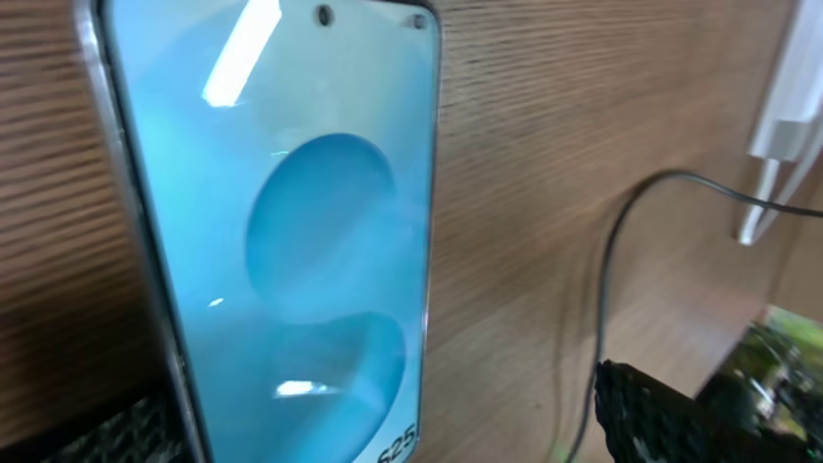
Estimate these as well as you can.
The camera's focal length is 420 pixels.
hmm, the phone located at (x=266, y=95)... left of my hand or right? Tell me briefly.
My answer: left.
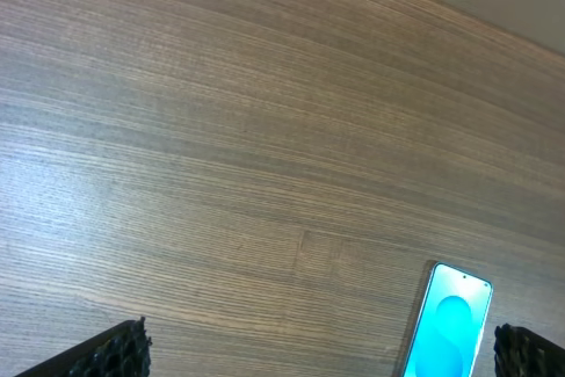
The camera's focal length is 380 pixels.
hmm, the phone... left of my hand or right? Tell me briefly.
My answer: right.
